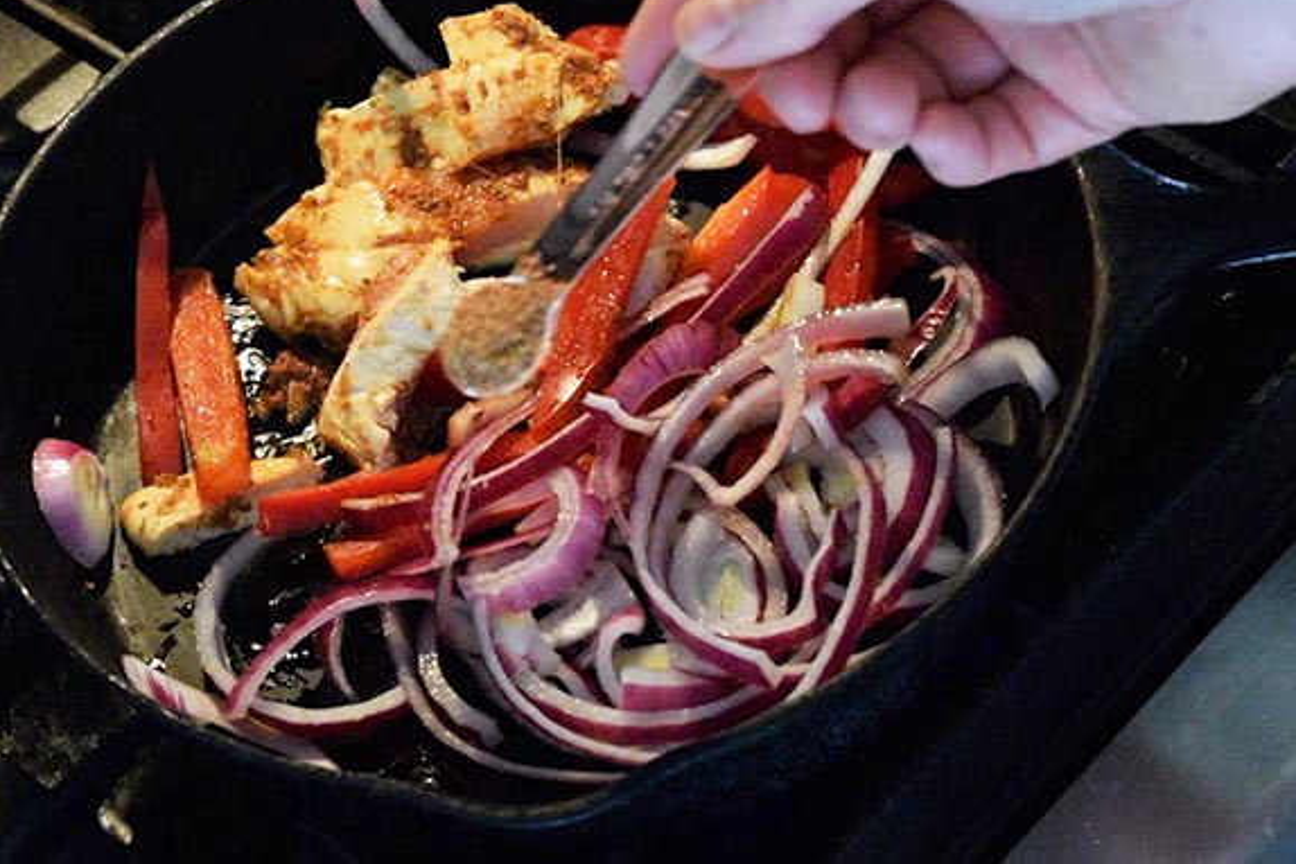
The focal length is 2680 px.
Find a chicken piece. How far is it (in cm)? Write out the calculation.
Location: (436, 210)
Edge pixels: (265, 231), (585, 179)
Apparent size = sqrt((585 - 265)^2 + (231 - 179)^2) = 324 px
Real size ≈ 8.3 cm
Depth = focal length * real size / apparent size = 2680 * 8.3 / 324 = 68.7 cm
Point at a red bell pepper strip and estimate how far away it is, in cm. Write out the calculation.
Location: (154, 344)
Edge pixels: (150, 165), (159, 477)
Apparent size = sqrt((159 - 150)^2 + (477 - 165)^2) = 312 px
Real size ≈ 7.9 cm
Depth = focal length * real size / apparent size = 2680 * 7.9 / 312 = 67.9 cm
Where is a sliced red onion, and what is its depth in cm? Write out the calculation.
Location: (615, 718)
Edge pixels: (509, 677), (755, 713)
Apparent size = sqrt((755 - 509)^2 + (713 - 677)^2) = 249 px
Real size ≈ 5.5 cm
Depth = focal length * real size / apparent size = 2680 * 5.5 / 249 = 59.2 cm
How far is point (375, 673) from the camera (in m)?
0.63
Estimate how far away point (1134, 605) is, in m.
0.60
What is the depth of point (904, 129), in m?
0.59
